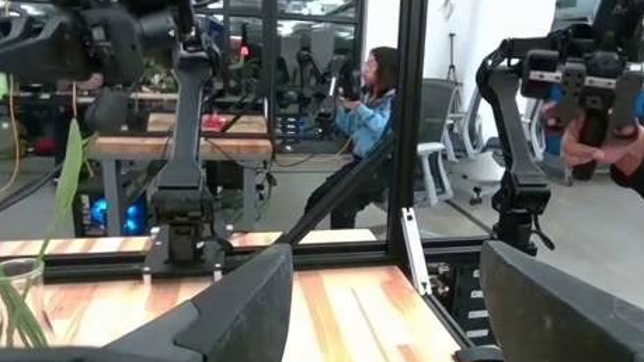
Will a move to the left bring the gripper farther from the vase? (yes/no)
no
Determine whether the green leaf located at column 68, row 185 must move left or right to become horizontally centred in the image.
right
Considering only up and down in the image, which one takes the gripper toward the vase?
down
